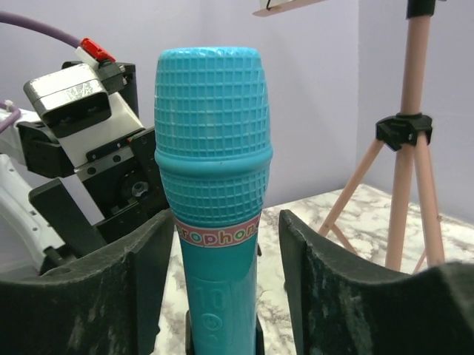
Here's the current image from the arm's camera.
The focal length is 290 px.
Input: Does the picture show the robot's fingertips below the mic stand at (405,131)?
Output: Yes.
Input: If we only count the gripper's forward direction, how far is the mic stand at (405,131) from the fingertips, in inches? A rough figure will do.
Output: The mic stand at (405,131) is 6 in ahead.
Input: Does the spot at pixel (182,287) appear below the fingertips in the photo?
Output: Yes.
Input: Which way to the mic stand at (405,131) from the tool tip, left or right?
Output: Hmm, right.
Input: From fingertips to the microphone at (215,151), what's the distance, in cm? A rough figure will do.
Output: Looks like 6 cm.
